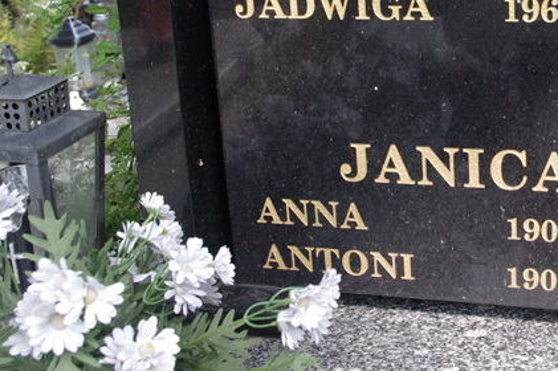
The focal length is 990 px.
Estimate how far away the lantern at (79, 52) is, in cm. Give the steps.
Edges: (54, 34), (97, 94)
Actual size ≈ 19.5 cm
Apparent size = √((97 - 54)² + (94 - 34)²) = 74 px
Depth = focal length × actual size / apparent size = 990 × 19.5 / 74 = 260.9 cm
